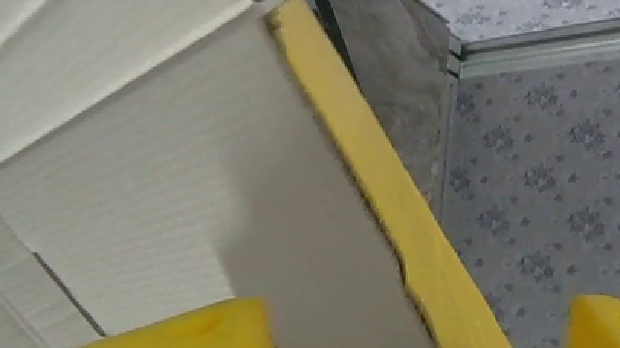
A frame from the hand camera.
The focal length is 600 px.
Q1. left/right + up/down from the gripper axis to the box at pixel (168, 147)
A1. 6.8 cm left, 2.1 cm down.

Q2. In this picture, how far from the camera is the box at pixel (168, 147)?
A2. ~17.7 cm.

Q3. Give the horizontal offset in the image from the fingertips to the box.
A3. 6.8 cm left.

